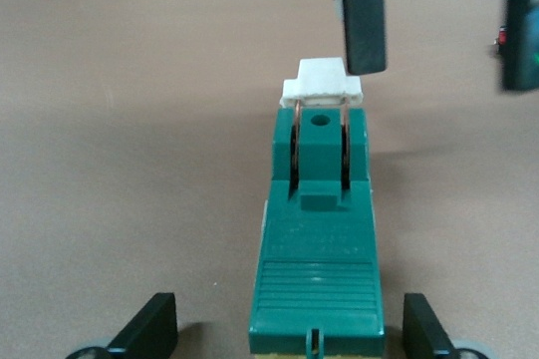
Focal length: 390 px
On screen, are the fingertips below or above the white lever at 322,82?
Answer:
Below.
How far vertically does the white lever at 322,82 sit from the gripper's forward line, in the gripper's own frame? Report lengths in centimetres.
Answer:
Up: 10.3 centimeters.
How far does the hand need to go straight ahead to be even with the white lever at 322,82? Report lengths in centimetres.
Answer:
3.5 centimeters.
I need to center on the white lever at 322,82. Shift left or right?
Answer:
Right.
